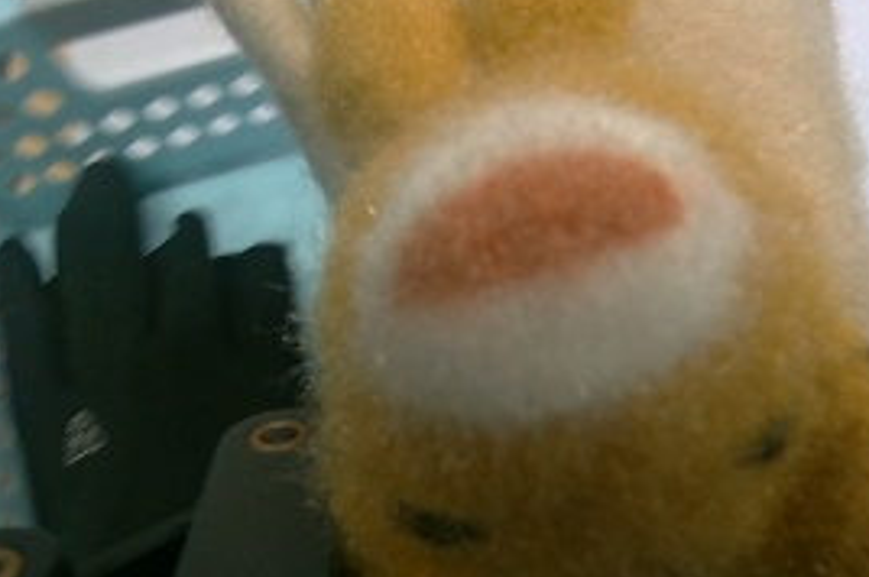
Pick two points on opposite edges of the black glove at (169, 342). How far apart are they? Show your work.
Physical size ≈ 8.8 cm
Edge pixels: (12, 378), (294, 315)
Size in pixels = √((294 − 12)² + (378 − 315)²) = 289 px
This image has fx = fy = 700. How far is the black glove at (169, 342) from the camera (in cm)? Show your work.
Distance = focal length × physical size / size in pixels = 700 × 8.8 / 289 = 21.3 cm
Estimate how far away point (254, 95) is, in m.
0.239
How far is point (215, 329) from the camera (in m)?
0.213
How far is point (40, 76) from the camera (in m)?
0.210
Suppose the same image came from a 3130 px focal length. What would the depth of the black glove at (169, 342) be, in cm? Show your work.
Distance = focal length × physical size / size in pixels = 3130 × 8.8 / 289 = 95.3 cm
